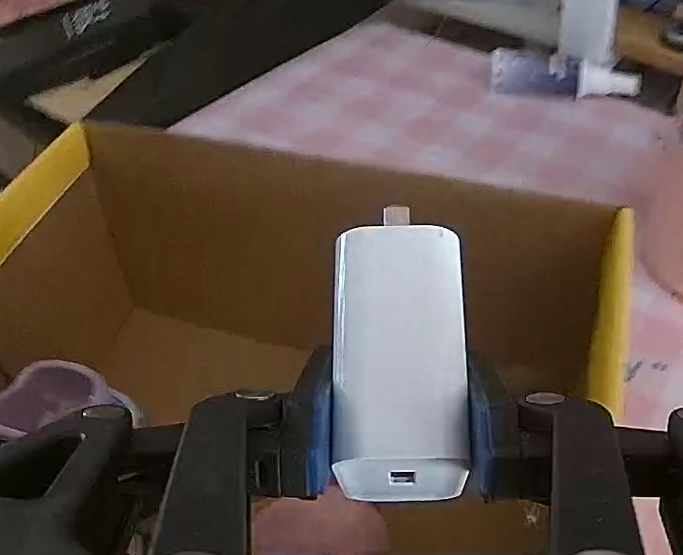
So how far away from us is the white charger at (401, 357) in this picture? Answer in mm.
Approximately 125mm.
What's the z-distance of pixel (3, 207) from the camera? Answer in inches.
The depth is 10.1in.
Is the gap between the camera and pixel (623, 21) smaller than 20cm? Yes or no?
No
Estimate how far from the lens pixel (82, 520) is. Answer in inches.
I'd estimate 2.7in.
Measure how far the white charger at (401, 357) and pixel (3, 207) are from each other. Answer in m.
Somewhere around 0.201m.
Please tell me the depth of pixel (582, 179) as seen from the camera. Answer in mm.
Its depth is about 436mm.
